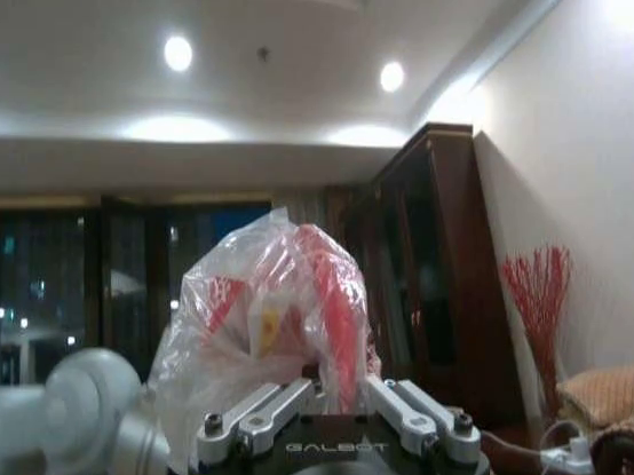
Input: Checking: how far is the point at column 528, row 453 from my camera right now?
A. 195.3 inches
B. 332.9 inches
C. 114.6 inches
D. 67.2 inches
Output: D
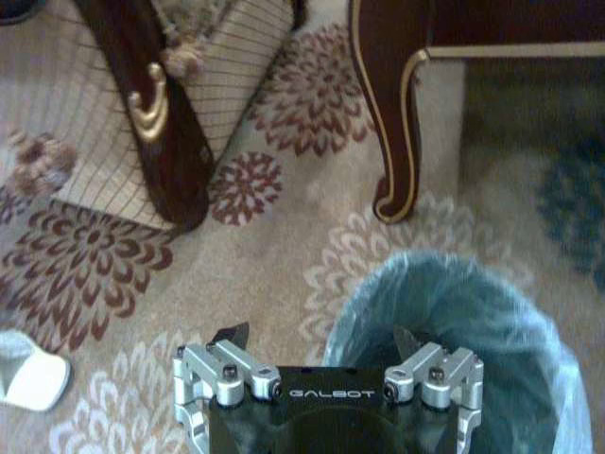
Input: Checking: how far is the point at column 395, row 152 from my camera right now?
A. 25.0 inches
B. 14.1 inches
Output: A
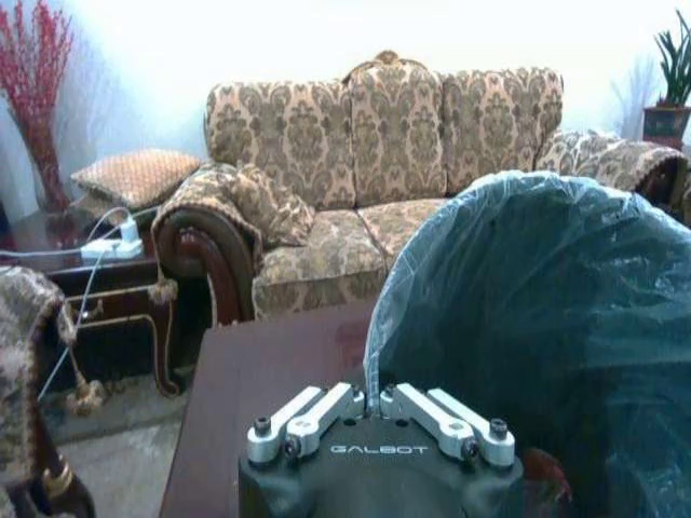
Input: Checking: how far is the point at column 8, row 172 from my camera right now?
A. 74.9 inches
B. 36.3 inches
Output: A
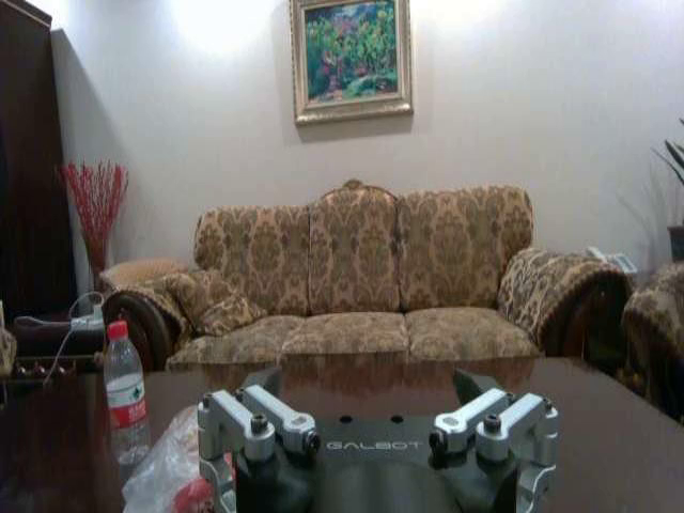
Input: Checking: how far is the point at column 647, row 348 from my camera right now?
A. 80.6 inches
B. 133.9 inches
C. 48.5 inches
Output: C
